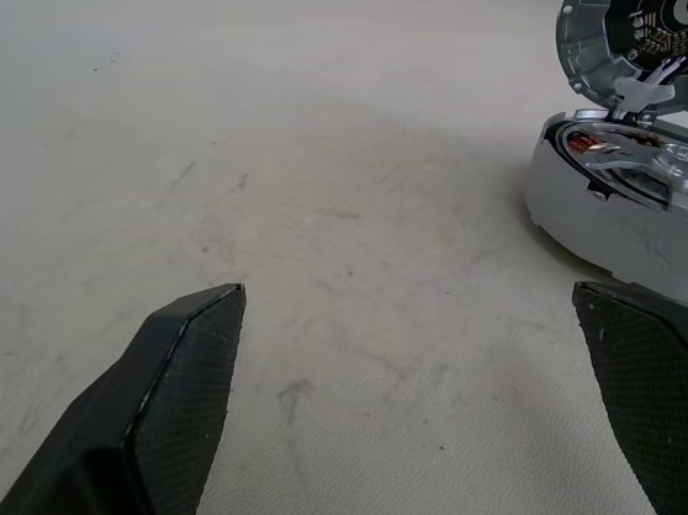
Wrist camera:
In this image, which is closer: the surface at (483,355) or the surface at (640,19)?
The surface at (483,355).

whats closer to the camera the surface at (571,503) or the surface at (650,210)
The surface at (571,503).

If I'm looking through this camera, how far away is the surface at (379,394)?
About 11.4 cm.

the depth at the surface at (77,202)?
About 16.1 cm.

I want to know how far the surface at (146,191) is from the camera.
About 17.1 cm.

